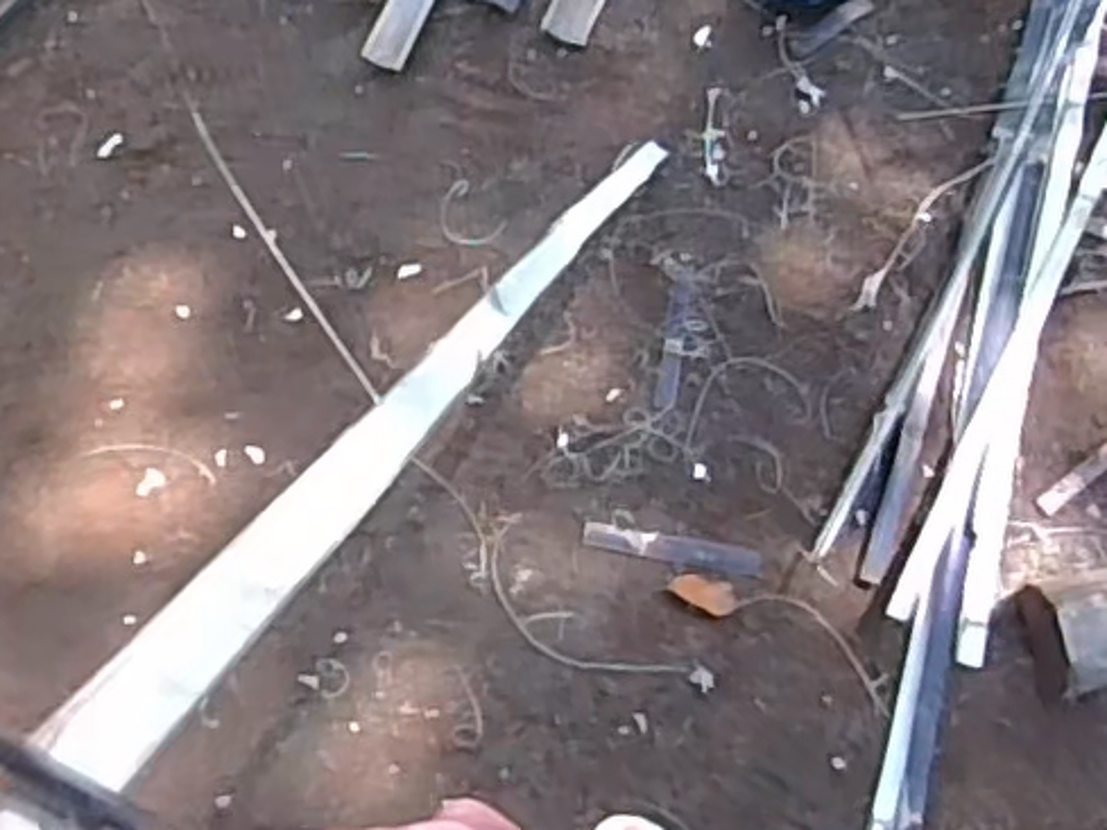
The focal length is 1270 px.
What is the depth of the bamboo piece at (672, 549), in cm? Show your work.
Edge pixels: (582, 534), (762, 567)
True span ≈ 22.4 cm
Apparent span = √((762 − 582)² + (567 − 534)²) = 183 px
Depth = focal length × true span / apparent span = 1270 × 22.4 / 183 = 155.5 cm
